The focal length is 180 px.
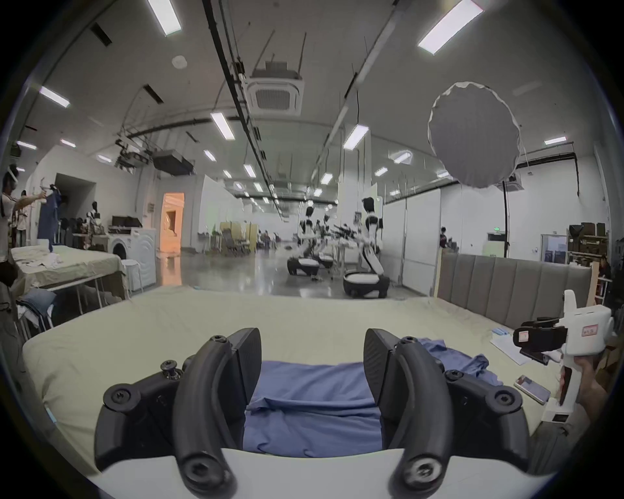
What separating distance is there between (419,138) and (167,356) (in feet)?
28.308

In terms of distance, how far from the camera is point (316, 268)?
4.087 meters

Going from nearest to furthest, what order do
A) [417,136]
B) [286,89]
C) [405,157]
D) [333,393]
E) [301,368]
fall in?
[333,393] → [301,368] → [286,89] → [417,136] → [405,157]

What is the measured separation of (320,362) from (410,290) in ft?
10.740

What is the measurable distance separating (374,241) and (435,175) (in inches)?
331.27

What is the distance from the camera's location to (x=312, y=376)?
16.08 inches

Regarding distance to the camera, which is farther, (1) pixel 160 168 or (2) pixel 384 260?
(1) pixel 160 168

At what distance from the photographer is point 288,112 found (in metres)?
2.984

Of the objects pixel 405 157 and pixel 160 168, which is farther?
pixel 405 157

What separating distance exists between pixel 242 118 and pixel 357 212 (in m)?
4.711

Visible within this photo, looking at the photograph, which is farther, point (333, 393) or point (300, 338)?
point (300, 338)

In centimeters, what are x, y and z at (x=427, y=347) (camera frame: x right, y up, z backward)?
(39.3, -33.0, -49.6)

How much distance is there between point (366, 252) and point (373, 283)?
0.500 meters

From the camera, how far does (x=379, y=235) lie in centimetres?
457.8

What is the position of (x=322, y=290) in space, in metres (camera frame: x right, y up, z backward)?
(0.178, -0.694, -3.117)

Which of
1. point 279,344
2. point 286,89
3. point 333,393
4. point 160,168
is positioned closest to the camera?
point 333,393

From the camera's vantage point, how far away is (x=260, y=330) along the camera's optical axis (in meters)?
0.651

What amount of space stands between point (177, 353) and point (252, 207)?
867.4 centimetres

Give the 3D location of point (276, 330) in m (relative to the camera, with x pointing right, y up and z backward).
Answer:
(-0.140, -0.311, -0.669)

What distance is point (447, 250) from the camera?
115.8 cm

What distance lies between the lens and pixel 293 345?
0.576 meters

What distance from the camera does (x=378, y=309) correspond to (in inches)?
38.75

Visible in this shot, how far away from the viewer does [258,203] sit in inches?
330.42
